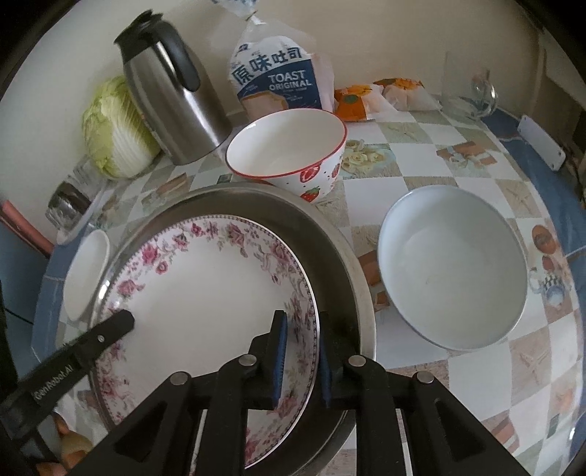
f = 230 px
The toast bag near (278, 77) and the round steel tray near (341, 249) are 10in apart.
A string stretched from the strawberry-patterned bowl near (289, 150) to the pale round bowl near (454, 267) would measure 8in.
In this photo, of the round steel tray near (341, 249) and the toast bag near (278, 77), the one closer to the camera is the round steel tray.
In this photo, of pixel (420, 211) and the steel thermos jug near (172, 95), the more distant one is the steel thermos jug near (172, 95).
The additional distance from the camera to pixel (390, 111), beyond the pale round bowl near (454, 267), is 4in.
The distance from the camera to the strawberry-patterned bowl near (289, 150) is 9in.
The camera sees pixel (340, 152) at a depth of 7in.
